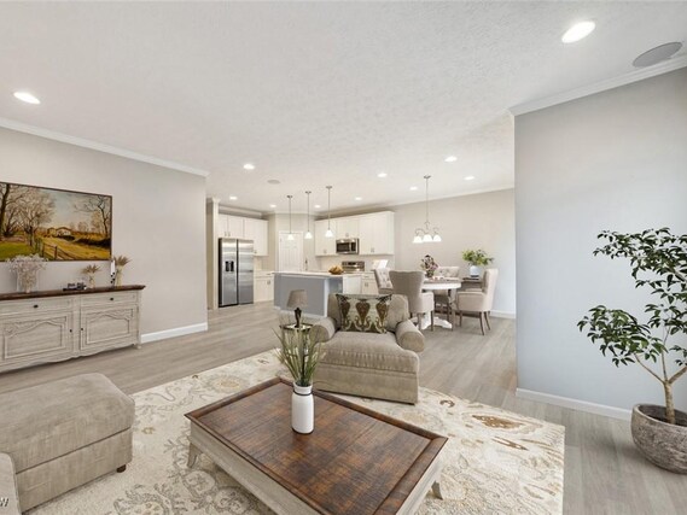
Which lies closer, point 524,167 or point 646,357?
point 646,357

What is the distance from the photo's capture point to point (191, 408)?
236cm

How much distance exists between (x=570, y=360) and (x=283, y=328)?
8.53 ft

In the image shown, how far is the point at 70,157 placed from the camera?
346 cm

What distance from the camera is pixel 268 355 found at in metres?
3.76

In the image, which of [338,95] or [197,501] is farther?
[338,95]

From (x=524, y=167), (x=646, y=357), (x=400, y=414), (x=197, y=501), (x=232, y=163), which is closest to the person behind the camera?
(x=197, y=501)

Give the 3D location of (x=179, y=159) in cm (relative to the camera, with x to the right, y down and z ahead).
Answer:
(-252, -149, 425)

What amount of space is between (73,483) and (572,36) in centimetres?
405

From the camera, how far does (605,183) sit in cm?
258

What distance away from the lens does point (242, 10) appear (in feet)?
5.56

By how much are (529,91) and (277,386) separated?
10.8 ft

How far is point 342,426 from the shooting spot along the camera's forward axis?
157 centimetres

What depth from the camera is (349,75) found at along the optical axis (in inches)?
93.3

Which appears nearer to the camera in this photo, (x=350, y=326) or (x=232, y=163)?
(x=350, y=326)

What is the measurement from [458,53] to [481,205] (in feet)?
16.6

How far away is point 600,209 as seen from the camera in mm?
2590

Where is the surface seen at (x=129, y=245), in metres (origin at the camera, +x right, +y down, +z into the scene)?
(-3.12, -0.17, 4.00)

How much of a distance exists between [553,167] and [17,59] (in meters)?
4.51

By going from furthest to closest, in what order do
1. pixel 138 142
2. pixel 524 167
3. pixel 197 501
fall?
1. pixel 138 142
2. pixel 524 167
3. pixel 197 501

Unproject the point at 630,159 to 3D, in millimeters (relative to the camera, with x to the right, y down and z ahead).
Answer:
(2327, -795, 2496)

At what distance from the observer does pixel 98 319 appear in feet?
11.4

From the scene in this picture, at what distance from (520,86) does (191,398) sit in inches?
159
